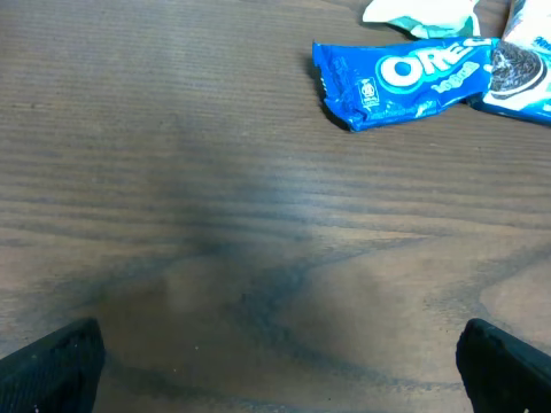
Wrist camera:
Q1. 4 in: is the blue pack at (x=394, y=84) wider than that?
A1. Nope

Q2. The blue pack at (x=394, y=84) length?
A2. 4.1 in

